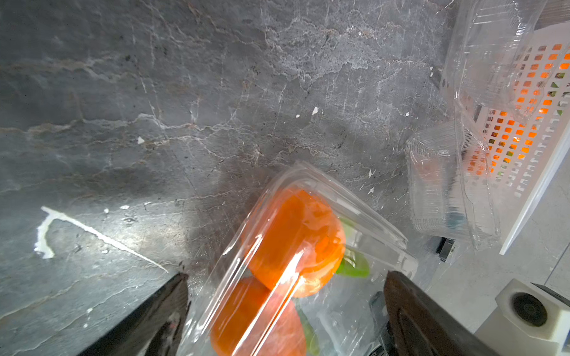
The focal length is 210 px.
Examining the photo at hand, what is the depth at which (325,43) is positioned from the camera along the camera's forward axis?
0.460 ft

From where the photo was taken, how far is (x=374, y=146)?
21.6 cm

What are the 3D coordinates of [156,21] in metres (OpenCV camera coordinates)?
(-0.057, -0.065, 0.090)

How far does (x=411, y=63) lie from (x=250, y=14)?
0.173 m

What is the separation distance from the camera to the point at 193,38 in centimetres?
10.0

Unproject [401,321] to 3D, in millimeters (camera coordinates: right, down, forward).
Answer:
(48, 55, 87)

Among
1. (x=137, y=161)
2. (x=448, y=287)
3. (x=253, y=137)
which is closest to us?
(x=137, y=161)

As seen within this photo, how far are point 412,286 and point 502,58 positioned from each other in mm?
425

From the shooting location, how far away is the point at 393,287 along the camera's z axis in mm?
91

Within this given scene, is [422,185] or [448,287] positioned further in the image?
[448,287]

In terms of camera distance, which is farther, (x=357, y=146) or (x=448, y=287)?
(x=448, y=287)

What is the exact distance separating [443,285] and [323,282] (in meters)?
0.731

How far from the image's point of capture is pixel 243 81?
12.0 centimetres

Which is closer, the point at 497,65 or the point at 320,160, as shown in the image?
the point at 320,160

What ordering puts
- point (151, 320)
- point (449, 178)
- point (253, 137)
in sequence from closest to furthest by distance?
point (151, 320) → point (253, 137) → point (449, 178)

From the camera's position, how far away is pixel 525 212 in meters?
0.299

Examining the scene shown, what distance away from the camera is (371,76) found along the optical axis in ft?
0.579

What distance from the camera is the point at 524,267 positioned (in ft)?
1.698

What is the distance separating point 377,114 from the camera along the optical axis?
0.654 ft

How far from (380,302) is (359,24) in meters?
0.229

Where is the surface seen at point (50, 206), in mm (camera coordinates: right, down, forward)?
(-104, 12, 95)

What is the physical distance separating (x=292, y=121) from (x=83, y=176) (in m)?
0.116

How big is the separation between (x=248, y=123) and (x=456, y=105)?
323mm
